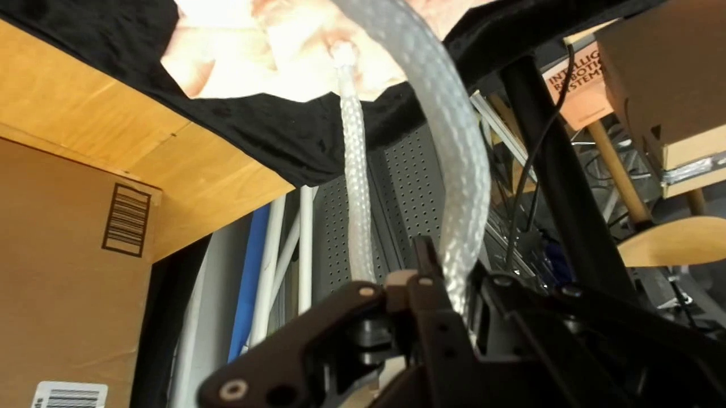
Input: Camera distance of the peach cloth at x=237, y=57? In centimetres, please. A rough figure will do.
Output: 29 cm.
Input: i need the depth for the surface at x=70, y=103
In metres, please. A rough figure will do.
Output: 0.36 m.
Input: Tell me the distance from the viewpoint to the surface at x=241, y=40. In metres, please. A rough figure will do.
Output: 0.28 m.
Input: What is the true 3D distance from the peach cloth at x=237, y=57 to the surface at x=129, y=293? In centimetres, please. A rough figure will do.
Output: 27 cm.
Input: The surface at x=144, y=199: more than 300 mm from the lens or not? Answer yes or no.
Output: Yes.
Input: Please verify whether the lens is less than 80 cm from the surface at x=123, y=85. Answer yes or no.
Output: Yes.
